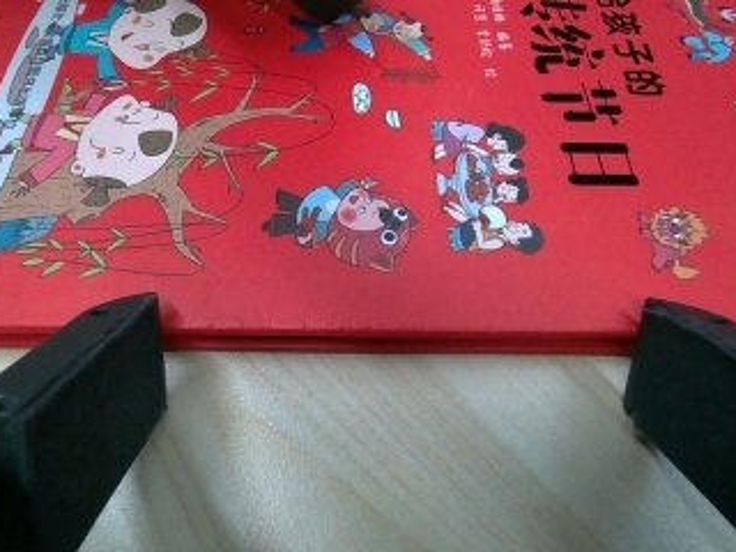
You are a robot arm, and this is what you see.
Depth reading at the surface at [576, 334]?
Answer:
86 millimetres
Of the two, the surface at [56, 37] and the surface at [311, 474], which one is farther back?
Answer:
The surface at [56, 37]
Depth to the surface at [26, 244], please.
Answer:
91 millimetres
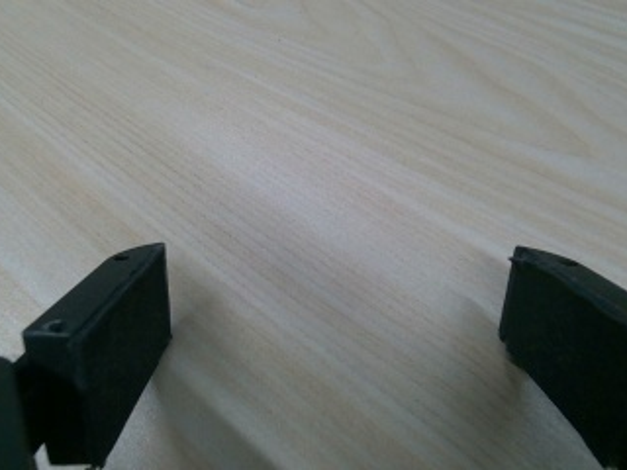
Depth reading at the surface at [434, 175]?
Answer:
125 millimetres
Of the two, the surface at [145, 376] and the surface at [624, 124], which one is farther back?
Answer:
The surface at [624, 124]
Depth to the surface at [149, 157], please.
Answer:
125 millimetres
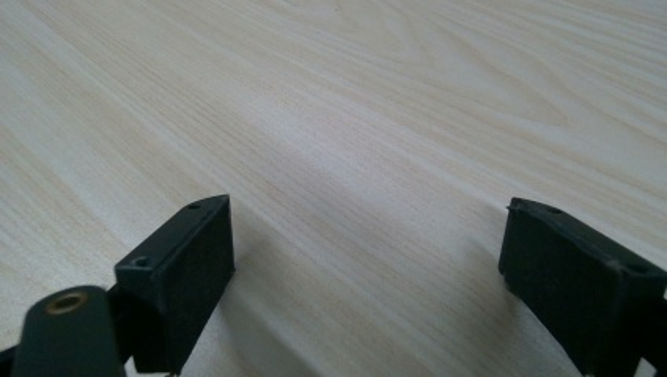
Depth reading at the surface at [276, 16]?
Answer:
160 millimetres
Of the two, the surface at [445, 239] and the surface at [507, 47], which one is farther back?
Answer:
The surface at [507, 47]
Depth to the surface at [343, 124], please.
Answer:
127 millimetres
